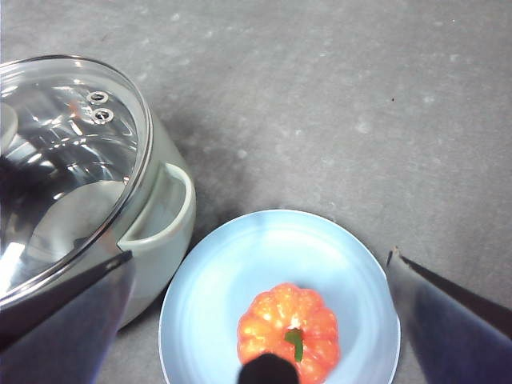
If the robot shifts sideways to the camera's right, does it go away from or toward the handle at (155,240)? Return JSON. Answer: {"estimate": "away from"}
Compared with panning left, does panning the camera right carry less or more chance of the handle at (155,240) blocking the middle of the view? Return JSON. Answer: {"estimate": "less"}
